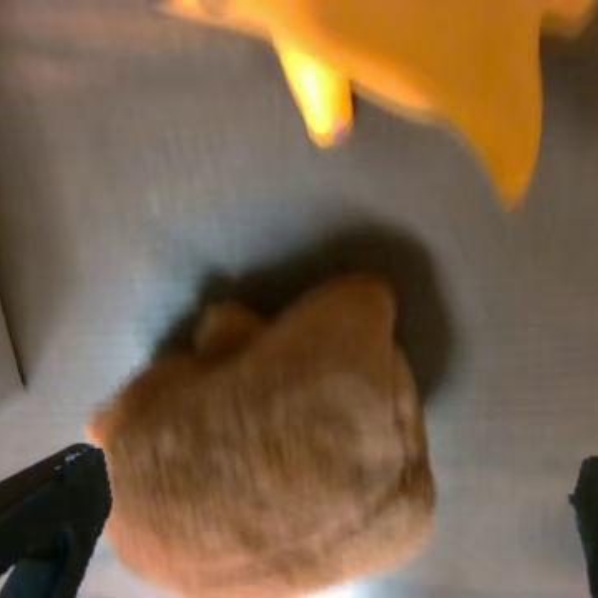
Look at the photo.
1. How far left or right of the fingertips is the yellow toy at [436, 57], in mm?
I need to move sideways to line up with the yellow toy at [436, 57], and the move is 23 mm to the right.
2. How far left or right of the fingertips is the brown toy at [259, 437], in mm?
I need to move sideways to line up with the brown toy at [259, 437], and the move is 21 mm to the left.
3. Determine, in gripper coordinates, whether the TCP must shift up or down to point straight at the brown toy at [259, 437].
For pointing at the brown toy at [259, 437], the required vertical shift in the gripper's frame is down.
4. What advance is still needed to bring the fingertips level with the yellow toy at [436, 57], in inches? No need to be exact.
The approach depth from the fingertips to the yellow toy at [436, 57] is about 3 in.
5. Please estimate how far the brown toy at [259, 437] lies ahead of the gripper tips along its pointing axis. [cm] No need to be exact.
The forward distance from the fingertips along the gripper's pointing direction to the brown toy at [259, 437] is 4 cm.
